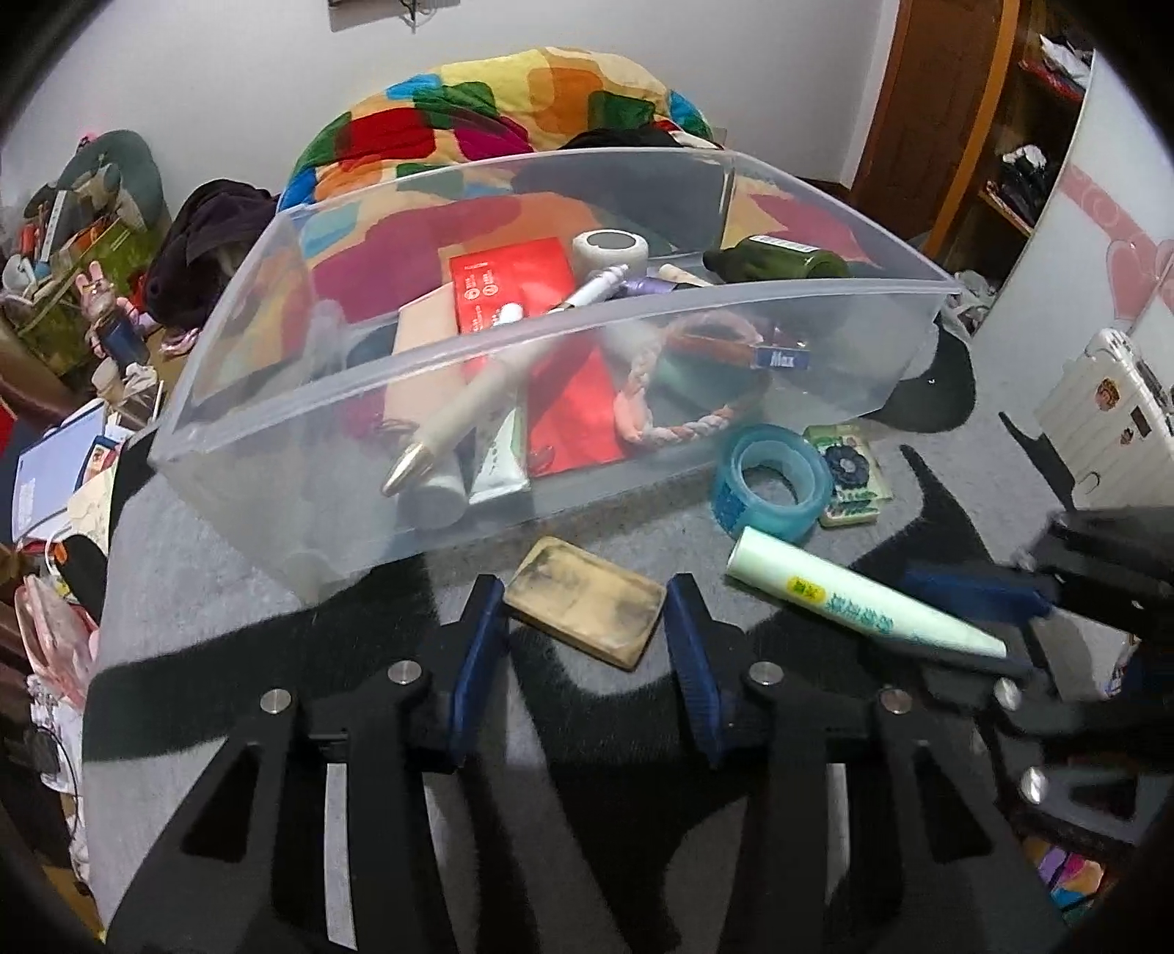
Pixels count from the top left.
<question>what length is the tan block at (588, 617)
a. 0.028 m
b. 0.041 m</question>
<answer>b</answer>
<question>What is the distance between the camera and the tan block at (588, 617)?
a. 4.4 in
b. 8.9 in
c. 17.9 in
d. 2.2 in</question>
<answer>a</answer>
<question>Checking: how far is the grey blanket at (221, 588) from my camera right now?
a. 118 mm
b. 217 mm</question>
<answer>a</answer>
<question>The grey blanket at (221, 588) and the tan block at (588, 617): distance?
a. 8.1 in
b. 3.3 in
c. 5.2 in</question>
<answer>c</answer>
